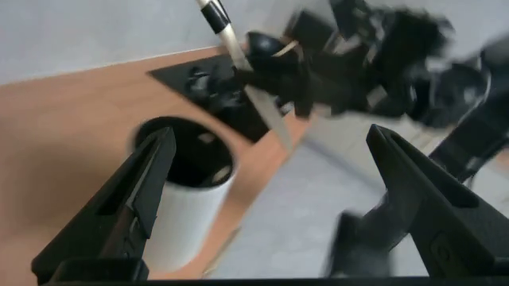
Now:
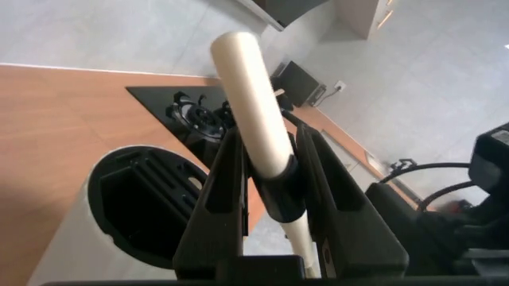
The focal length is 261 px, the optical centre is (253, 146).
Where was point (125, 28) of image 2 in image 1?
[134, 20]
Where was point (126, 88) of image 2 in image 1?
[147, 73]
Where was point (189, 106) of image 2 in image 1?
[205, 78]
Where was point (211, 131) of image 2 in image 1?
[228, 96]
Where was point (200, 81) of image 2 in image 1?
[212, 51]
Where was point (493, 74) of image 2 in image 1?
out of view
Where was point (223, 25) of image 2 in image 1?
out of view
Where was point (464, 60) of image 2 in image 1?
out of view
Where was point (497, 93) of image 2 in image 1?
out of view
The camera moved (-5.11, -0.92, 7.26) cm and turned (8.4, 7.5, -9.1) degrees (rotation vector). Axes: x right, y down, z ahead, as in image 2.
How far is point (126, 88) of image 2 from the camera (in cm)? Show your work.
In image 1: (147, 73)
Lens distortion: small
With the camera's turn undone = (147, 73) rotated by (-8.4, -7.5, 9.1) degrees = (120, 91)
Disparity in x = 120 - 126 = -6 px, too small to triangulate
Depth: about 66.6 cm
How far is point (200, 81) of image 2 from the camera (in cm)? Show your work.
In image 1: (212, 51)
Lens distortion: small
With the camera's turn undone = (212, 51) rotated by (-8.4, -7.5, 9.1) degrees = (191, 83)
Disparity in x = 191 - 200 = -9 px, too small to triangulate
Depth: about 97.3 cm
